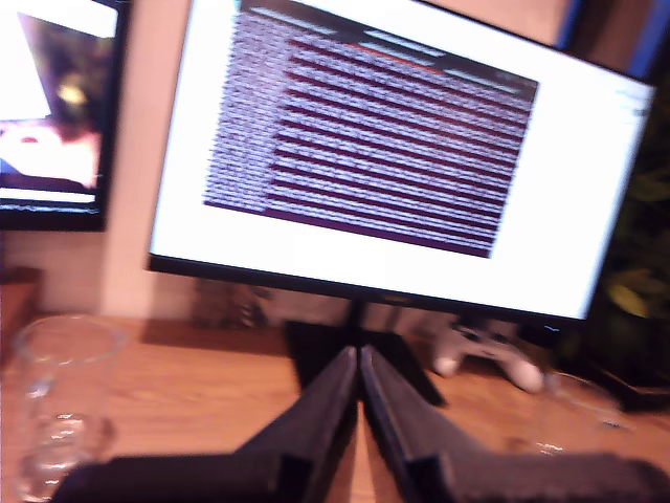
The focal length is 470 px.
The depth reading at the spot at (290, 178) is 19 in.
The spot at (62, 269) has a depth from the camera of 22 in.
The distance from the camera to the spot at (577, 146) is 22 in.
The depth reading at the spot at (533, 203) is 23 in.
